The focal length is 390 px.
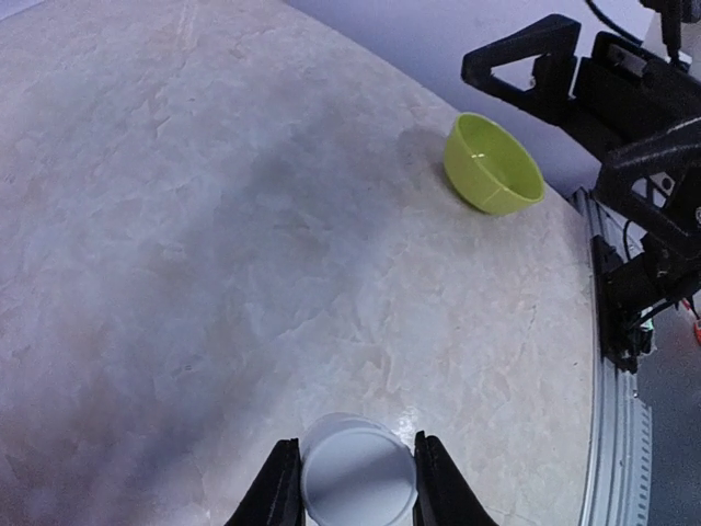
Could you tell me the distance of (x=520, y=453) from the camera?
23.9 centimetres

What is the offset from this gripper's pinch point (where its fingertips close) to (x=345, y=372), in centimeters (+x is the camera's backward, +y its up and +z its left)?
(-12.3, -1.2, 0.5)

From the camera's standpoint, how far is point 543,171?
0.557 metres

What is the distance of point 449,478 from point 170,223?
0.206m

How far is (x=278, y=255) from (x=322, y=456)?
0.169 meters

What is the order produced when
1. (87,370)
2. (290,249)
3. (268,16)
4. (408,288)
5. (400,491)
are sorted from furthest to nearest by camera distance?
(268,16) → (408,288) → (290,249) → (87,370) → (400,491)

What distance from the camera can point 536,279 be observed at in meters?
0.350

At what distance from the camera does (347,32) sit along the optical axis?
0.524 meters

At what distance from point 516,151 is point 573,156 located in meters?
0.226

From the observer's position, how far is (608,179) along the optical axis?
0.104m

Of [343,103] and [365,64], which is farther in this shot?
[365,64]

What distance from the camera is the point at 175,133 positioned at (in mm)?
251

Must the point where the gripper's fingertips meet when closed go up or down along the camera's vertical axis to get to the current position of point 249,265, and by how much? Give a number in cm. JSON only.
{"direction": "up", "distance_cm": 4.9}

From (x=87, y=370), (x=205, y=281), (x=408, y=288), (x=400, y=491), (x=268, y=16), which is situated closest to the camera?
(x=400, y=491)

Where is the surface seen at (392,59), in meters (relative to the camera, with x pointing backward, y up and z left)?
(-0.533, 0.310, -0.062)

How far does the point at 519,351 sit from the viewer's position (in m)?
0.290

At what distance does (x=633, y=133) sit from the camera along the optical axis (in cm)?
15.2

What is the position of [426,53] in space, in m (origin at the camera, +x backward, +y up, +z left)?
(-0.507, 0.310, -0.110)

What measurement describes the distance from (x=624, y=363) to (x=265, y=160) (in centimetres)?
41.4

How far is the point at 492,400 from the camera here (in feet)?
0.829

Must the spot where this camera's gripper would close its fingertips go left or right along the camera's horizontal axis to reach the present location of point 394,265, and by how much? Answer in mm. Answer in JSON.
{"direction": "right", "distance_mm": 30}

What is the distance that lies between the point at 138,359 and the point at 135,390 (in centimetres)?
1.6

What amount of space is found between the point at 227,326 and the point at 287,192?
11.0cm

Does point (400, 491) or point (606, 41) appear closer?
point (400, 491)

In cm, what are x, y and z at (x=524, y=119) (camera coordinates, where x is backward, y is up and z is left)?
(-51.7, 21.6, -25.9)

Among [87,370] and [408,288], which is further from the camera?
[408,288]

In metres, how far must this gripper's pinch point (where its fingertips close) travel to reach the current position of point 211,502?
0.107
